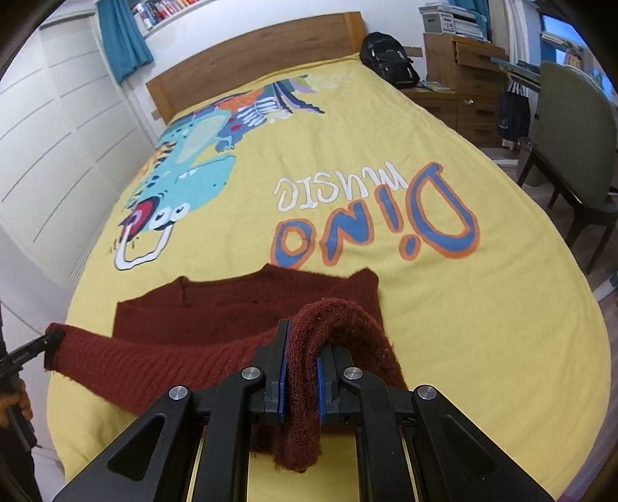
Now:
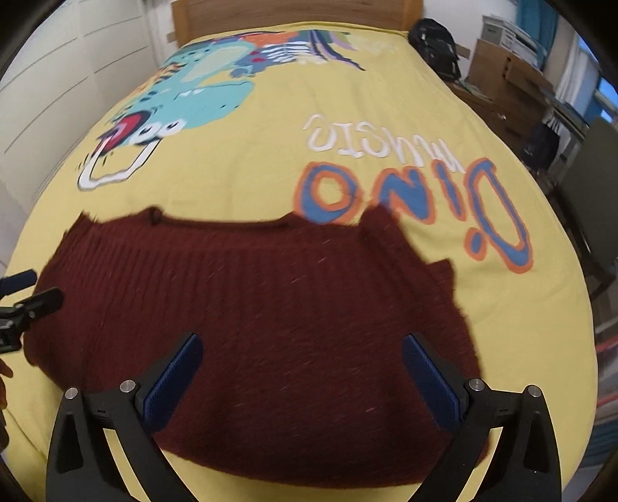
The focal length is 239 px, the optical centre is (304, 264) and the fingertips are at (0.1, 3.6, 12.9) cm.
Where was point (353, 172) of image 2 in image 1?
[311, 221]
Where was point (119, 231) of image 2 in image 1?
[161, 297]
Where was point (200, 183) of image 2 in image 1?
[209, 254]
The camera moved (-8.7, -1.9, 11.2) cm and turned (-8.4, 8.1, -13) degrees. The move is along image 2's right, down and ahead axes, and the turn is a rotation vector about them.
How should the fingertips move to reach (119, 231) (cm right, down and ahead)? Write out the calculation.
Match in image 1: (161, 297)
Lens distortion: too large to triangulate
Depth by eye ≈ 22.5 cm
Right of the camera ≈ -22.5 cm
Down from the camera ≈ -4.0 cm
From the fingertips = (right, down, depth) − fingertips = (-22.5, -4.0, 22.5) − (0.1, 3.6, 12.9) = (-22.6, -7.6, 9.6) cm
Between the fingers? no
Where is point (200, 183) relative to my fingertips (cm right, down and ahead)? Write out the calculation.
Match in image 1: (209, 254)
Lens distortion: too large to triangulate
Depth by eye ≈ 28.0 cm
Right of the camera ≈ -13.6 cm
Down from the camera ≈ -10.6 cm
From the fingertips = (right, down, depth) − fingertips = (-13.6, -10.6, 28.0) − (0.1, 3.6, 12.9) = (-13.7, -14.2, 15.1) cm
Between the fingers? no
